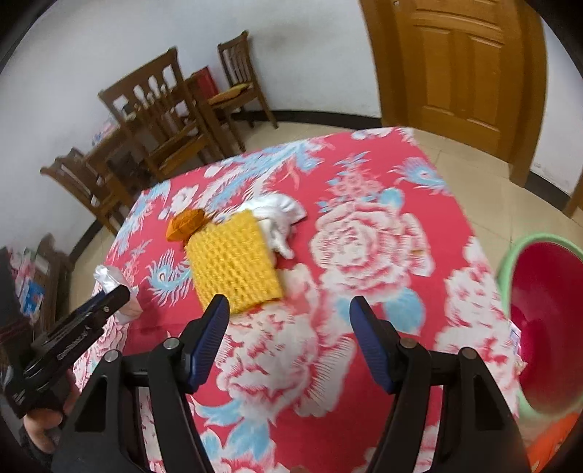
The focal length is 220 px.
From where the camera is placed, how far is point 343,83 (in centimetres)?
116.0

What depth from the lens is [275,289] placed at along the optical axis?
0.173 metres

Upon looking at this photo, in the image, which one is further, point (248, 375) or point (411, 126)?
point (411, 126)

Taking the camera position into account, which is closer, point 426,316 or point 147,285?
point 426,316

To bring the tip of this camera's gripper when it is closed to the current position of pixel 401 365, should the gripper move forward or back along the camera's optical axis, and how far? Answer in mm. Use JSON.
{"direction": "back", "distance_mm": 65}

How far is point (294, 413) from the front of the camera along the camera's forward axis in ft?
0.423

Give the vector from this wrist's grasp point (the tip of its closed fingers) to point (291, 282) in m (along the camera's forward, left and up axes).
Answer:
(0.070, -0.001, -0.001)

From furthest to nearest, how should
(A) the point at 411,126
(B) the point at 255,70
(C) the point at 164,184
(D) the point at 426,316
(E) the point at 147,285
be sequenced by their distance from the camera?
(B) the point at 255,70, (A) the point at 411,126, (C) the point at 164,184, (E) the point at 147,285, (D) the point at 426,316

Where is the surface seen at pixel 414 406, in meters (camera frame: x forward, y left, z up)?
(0.043, -0.035, -0.047)

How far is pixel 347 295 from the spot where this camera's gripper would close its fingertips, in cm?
6.7

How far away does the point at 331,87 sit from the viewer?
4.076 feet

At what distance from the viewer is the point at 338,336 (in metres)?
0.158

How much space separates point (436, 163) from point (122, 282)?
1.365m

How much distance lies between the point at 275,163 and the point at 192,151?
0.937 meters

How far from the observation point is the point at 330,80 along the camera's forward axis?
47.31 inches

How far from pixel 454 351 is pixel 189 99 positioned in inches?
50.23

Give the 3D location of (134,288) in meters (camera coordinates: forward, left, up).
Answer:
(0.258, 0.221, -0.068)

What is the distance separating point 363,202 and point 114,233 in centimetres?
159.8

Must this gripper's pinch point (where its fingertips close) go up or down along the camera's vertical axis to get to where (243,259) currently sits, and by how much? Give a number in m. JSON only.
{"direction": "up", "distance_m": 0.022}

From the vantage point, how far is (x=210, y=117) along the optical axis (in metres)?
1.162

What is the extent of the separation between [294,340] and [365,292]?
0.070 meters

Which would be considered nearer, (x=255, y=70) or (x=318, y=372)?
(x=318, y=372)

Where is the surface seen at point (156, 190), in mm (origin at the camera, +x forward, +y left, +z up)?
(424, 295, 112)

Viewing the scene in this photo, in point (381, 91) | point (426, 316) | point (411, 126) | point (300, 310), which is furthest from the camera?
point (411, 126)

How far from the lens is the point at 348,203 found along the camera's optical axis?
0.239m

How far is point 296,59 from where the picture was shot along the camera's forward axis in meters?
1.193

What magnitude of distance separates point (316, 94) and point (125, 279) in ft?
5.412
